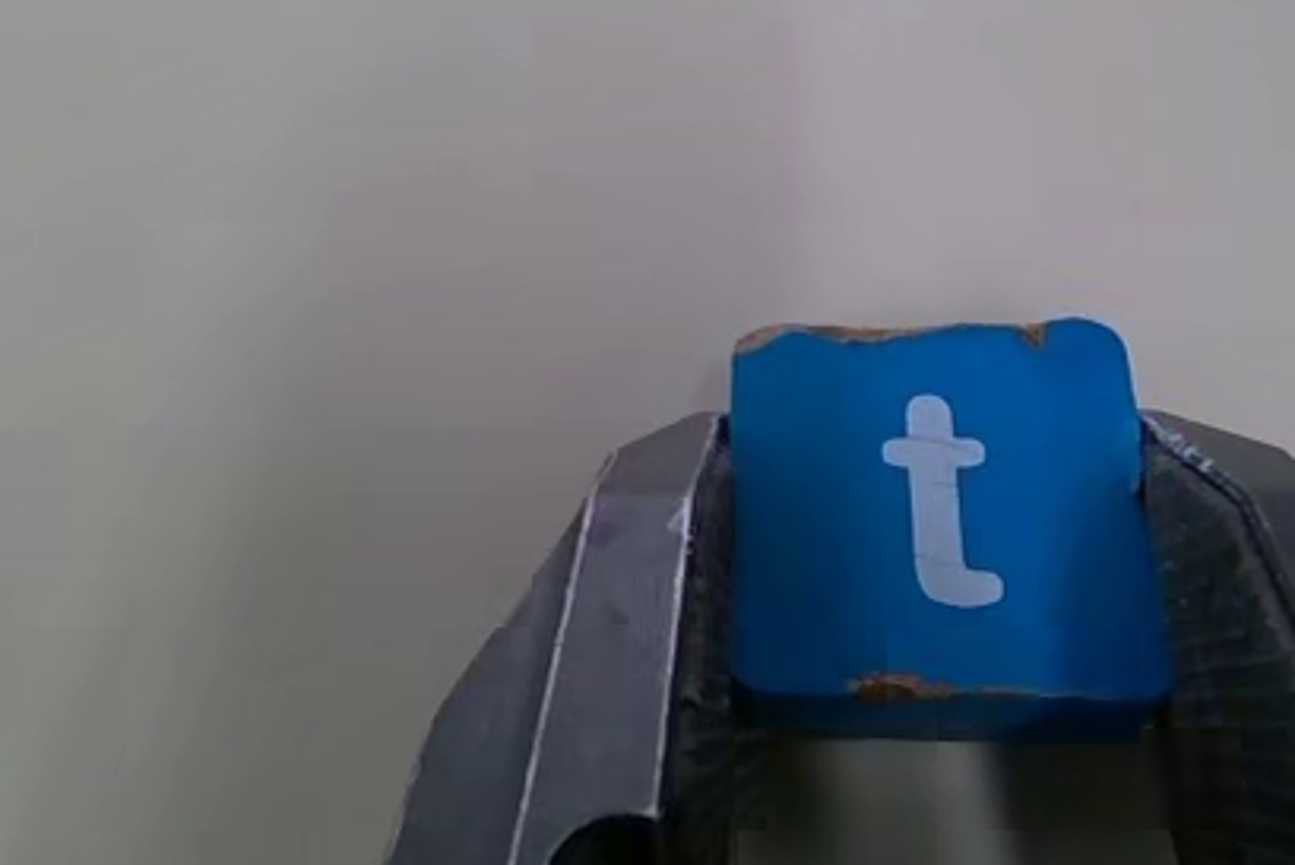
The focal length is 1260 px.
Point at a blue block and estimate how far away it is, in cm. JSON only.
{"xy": [941, 546], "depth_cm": 9.2}
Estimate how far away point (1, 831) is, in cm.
9.5
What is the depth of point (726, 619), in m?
0.086
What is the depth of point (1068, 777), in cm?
9.8
